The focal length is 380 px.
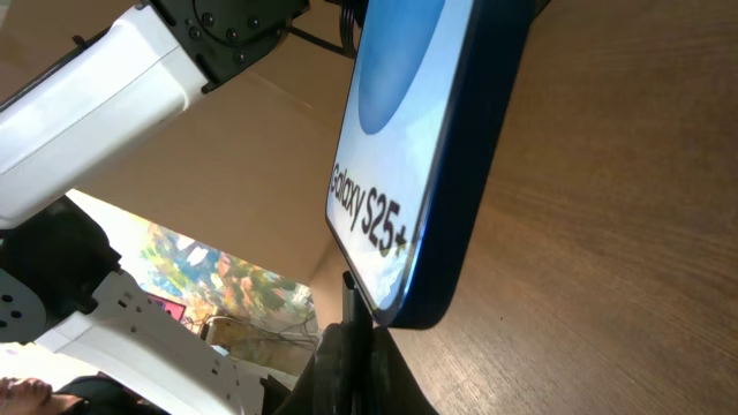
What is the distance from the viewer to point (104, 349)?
0.305 m

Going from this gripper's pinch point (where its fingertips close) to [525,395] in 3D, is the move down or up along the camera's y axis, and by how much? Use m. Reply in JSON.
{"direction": "down", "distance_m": 0.120}

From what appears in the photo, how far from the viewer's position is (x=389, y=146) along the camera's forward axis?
69 mm

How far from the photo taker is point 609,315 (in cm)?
27.4

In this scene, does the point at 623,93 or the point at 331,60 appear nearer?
the point at 623,93

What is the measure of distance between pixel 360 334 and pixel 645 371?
250 mm

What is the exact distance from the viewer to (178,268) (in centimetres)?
231.7

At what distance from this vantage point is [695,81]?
29.5 cm

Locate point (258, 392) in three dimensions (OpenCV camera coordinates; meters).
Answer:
(-0.114, 0.199, 0.397)

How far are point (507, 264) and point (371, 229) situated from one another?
0.353 m

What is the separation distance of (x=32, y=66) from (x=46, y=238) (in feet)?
2.075

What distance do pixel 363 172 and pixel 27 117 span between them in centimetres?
26.0

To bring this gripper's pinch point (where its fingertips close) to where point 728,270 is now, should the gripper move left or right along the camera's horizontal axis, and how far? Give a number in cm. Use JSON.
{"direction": "right", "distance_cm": 22.0}

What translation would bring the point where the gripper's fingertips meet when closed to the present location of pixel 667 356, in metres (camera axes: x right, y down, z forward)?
(0.189, 0.060, 0.137)

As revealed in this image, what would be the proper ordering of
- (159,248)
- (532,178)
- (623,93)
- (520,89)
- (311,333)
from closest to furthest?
(623,93), (532,178), (520,89), (159,248), (311,333)

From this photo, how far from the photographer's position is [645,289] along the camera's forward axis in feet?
0.853

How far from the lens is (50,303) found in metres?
0.271

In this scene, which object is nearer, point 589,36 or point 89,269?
point 89,269

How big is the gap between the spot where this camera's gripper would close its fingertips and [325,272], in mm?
797

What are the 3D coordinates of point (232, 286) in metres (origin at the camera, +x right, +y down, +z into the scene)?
(-0.863, 0.520, 2.418)

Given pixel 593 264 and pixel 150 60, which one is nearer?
pixel 150 60

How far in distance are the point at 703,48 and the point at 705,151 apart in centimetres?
9.9

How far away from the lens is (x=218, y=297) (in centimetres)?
241.7

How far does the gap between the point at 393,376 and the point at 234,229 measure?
2.960ft

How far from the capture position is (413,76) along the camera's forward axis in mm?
63

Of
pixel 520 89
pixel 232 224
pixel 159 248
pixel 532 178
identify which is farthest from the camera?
pixel 159 248

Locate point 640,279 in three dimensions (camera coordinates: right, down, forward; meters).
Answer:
(0.197, 0.053, 0.265)
